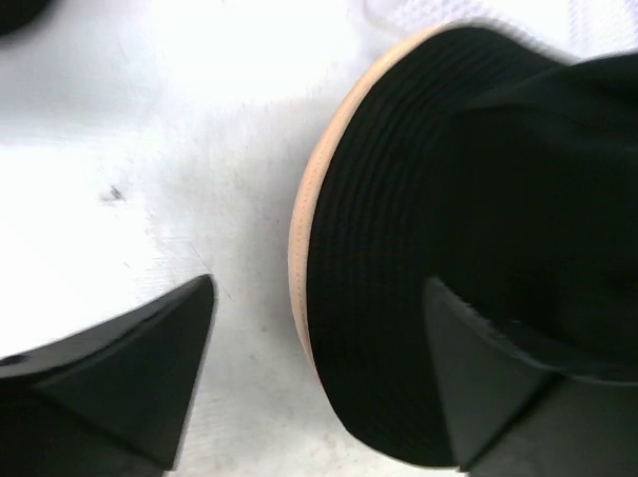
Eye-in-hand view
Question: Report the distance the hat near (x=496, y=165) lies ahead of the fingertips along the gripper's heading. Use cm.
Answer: I'd say 5.0 cm.

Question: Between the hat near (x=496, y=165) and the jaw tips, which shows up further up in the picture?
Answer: The hat near (x=496, y=165) is further up in the picture.

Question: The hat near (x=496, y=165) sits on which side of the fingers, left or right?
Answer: Right, judging by the image.

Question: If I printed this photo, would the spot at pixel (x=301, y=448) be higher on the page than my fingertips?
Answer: No.

